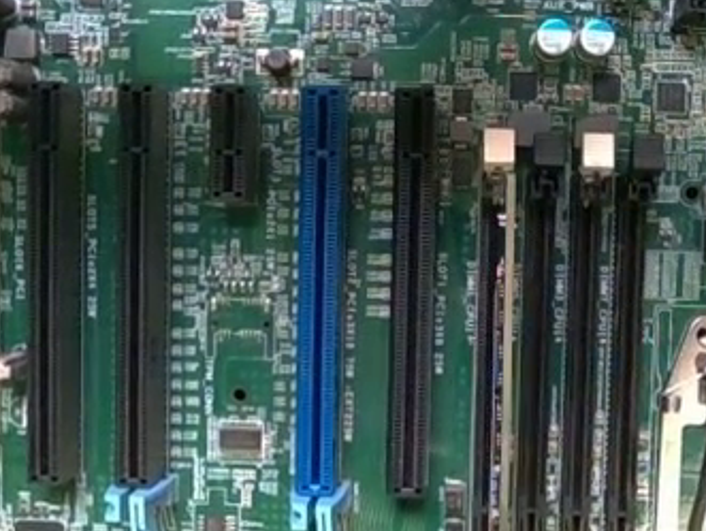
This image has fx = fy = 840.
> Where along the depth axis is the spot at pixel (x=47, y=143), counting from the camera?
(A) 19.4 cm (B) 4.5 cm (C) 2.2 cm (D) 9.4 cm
A
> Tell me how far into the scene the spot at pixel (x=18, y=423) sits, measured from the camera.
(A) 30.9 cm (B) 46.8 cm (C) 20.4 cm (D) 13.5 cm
C
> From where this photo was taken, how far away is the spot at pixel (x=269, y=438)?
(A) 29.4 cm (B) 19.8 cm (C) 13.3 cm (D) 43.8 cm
B
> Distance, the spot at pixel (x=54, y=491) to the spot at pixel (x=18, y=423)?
1.8 cm
